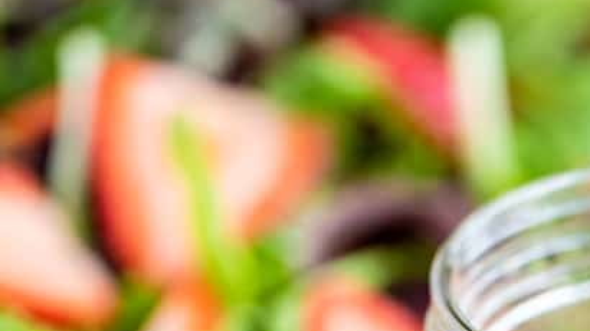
The camera sees the red strawberry slice @ (156, 180) at a depth of 66.4 centimetres.
Between point (76, 311) and point (553, 52), the one that lies farther from the camera is point (553, 52).
Relative to the camera, point (410, 61) sits at a depth of 71.8 centimetres.
The photo places point (523, 313) at a depth of 49.2 centimetres.
The distance of point (553, 52) from the red strawberry slice @ (156, 180) is about 12.5 centimetres.
Going straight from point (76, 311) to point (523, 313) covers 17.0 centimetres.
